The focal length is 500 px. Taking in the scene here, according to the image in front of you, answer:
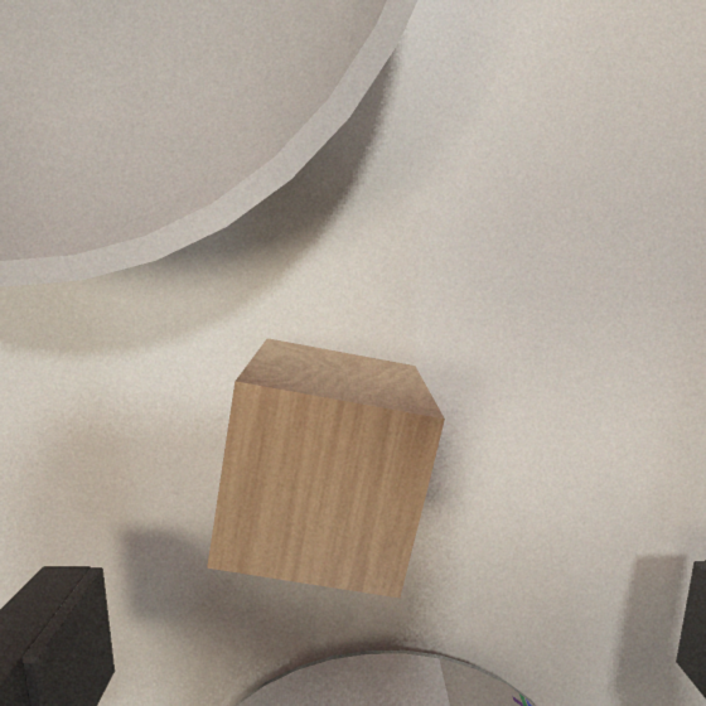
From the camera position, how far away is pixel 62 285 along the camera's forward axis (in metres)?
0.086

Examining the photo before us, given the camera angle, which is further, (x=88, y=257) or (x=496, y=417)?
(x=496, y=417)

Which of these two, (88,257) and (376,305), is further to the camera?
(376,305)

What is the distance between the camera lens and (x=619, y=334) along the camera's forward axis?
0.294 ft

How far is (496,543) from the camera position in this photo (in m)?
0.099

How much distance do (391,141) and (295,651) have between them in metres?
0.101

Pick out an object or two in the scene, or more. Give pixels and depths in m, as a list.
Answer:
- cube (324, 469): 0.065 m

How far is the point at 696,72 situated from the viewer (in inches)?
3.15

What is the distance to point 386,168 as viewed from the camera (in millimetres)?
82

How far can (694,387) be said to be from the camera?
92mm

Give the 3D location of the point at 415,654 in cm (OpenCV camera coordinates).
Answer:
(1.2, 6.0, 9.9)

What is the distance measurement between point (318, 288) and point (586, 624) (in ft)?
0.291

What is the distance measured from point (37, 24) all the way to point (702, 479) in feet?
0.450

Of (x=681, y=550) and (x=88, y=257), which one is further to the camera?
(x=681, y=550)

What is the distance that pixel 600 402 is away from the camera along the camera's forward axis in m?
0.092

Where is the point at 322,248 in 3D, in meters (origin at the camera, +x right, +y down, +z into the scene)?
(-0.005, -0.018, 0.085)

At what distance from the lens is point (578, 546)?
99mm
